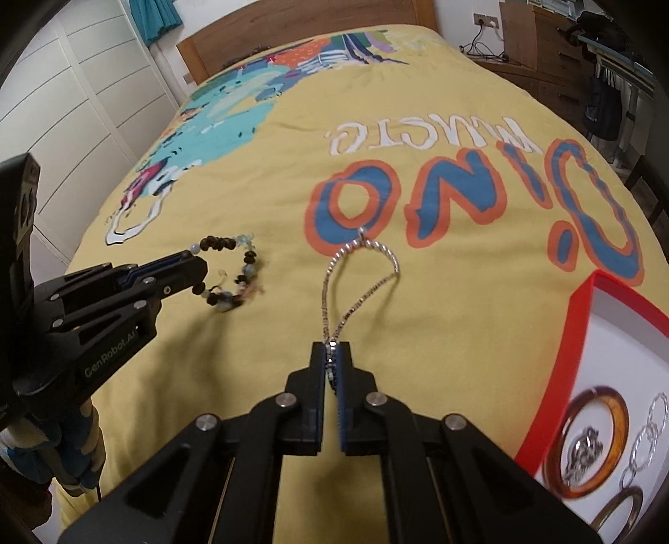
Measured from the camera, the spot at pixel (458,295) is 15.2cm away.
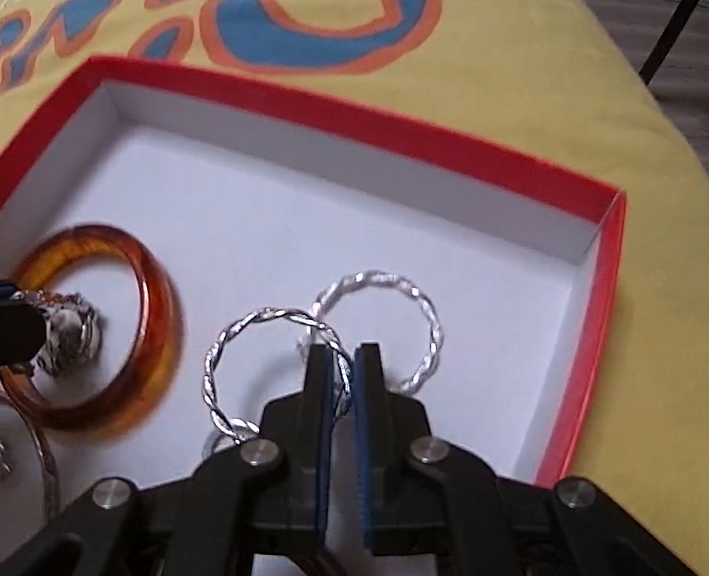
Measured from the camera, the spot at pixel (308,418) is 9.2cm away.
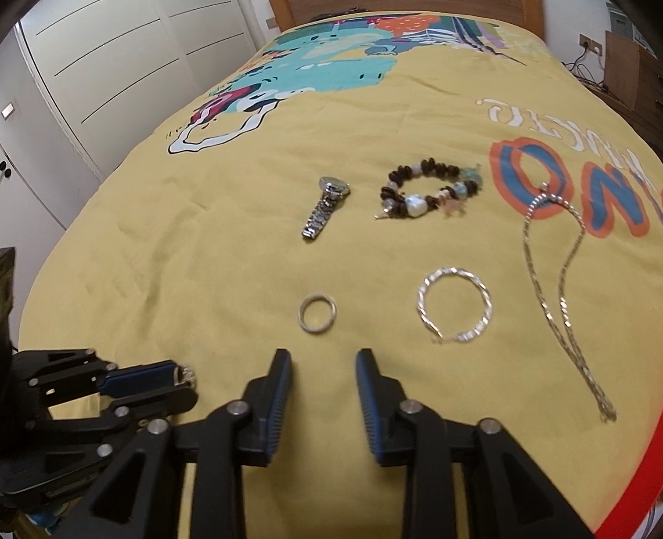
Measured from the camera, the spot at pixel (245,257) is 17.9cm away.
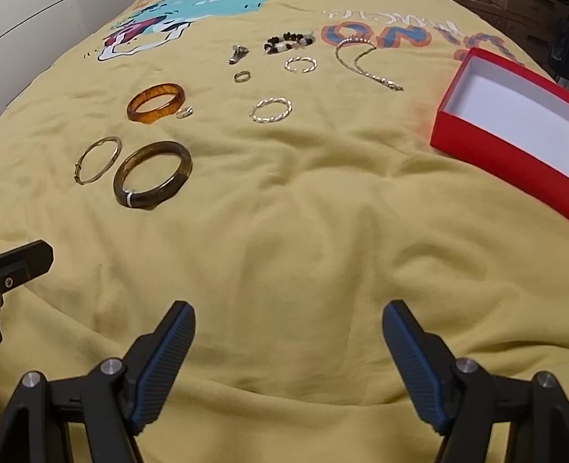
Measured from the camera, the spot at pixel (177,121) is 29.4cm away.
